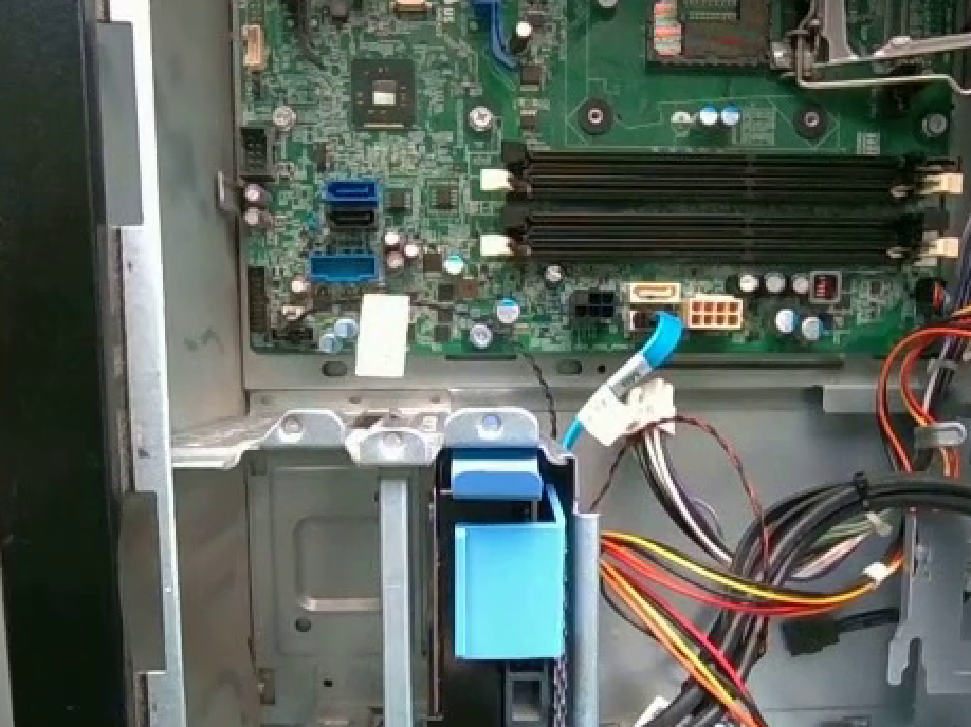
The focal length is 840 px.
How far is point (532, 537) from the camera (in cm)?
15.6
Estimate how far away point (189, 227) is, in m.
0.231
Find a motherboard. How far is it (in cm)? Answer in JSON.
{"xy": [555, 142], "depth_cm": 28.2}
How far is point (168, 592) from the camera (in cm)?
14.6
